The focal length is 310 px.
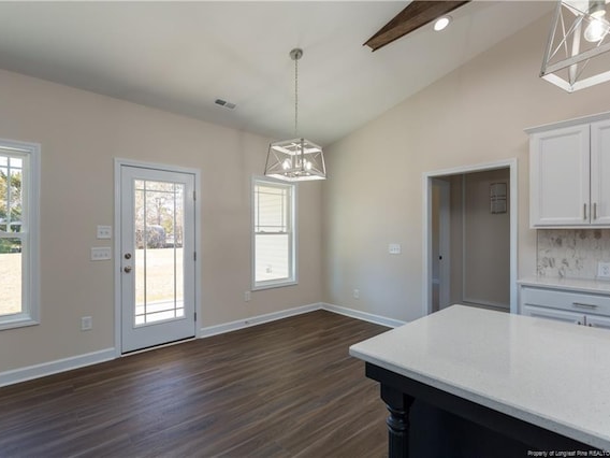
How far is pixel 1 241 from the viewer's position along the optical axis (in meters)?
2.84

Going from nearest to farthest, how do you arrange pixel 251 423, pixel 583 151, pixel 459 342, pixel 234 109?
pixel 459 342, pixel 251 423, pixel 583 151, pixel 234 109

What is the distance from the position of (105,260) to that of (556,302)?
4372 mm

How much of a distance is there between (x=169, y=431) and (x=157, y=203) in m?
2.44

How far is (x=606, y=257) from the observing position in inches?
118

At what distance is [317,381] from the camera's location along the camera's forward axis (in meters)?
2.95

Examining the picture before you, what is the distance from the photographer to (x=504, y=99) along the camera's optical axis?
11.7 ft

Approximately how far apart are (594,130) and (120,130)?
4.55 m

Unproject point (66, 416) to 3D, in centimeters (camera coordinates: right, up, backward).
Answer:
(-181, -141, -234)

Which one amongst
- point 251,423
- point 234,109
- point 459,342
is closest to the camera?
point 459,342

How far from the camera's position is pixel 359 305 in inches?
197

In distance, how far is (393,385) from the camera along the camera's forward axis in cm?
119

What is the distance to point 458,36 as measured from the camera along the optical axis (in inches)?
136

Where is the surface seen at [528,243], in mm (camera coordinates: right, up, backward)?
(2387, -155, -3400)

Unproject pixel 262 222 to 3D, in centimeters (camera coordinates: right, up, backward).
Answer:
(-67, 11, -491)

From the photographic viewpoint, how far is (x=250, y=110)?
4070 mm

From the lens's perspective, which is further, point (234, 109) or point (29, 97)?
point (234, 109)

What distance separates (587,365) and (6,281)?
13.6 ft

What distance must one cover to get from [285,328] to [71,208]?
296cm

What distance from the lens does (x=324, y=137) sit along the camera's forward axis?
16.8 ft

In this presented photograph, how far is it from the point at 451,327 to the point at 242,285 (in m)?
3.39

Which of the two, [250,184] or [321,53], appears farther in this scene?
[250,184]

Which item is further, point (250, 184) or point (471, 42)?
point (250, 184)
